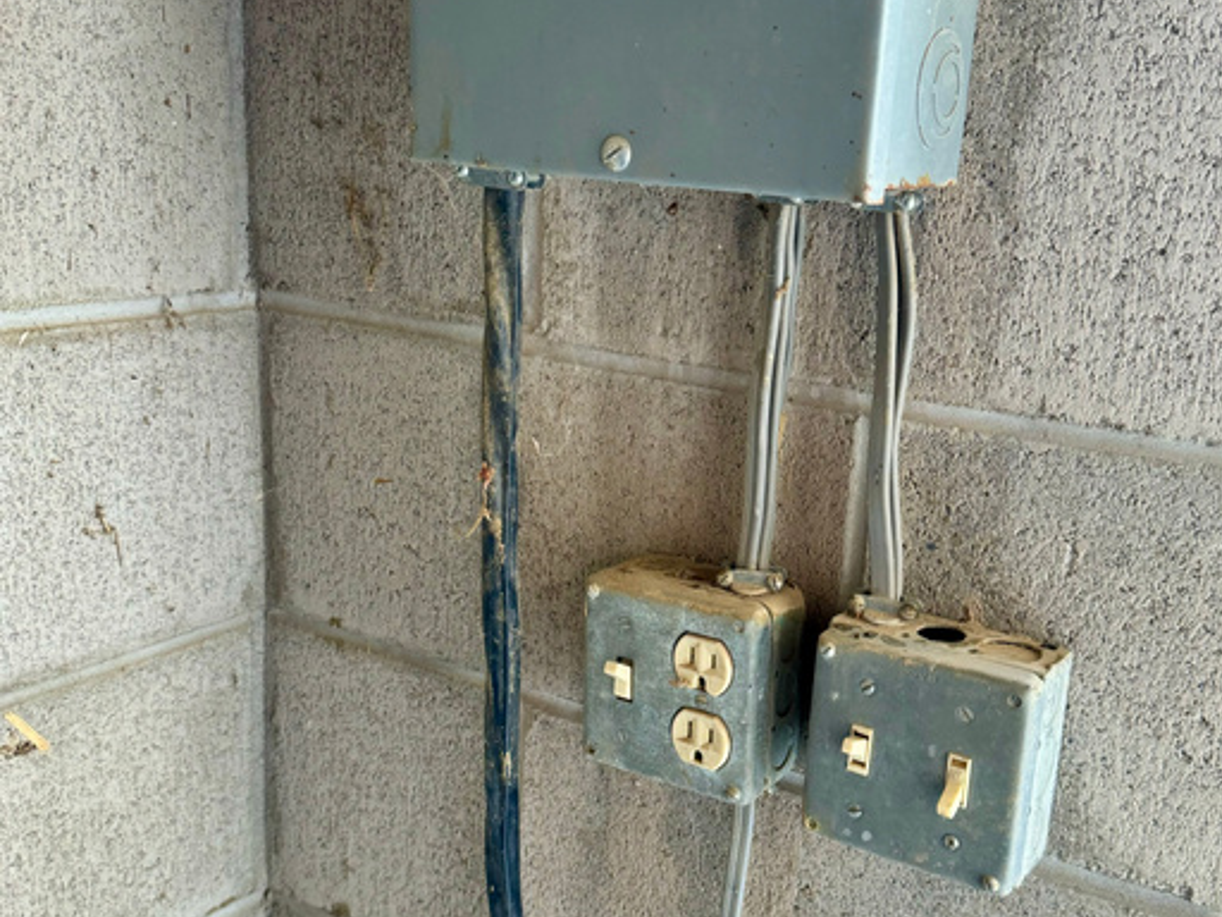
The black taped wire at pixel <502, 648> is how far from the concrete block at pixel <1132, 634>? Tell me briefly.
Looks like 32.1cm.
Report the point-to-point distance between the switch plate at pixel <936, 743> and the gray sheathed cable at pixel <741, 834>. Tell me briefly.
Estimated: 12.9cm.
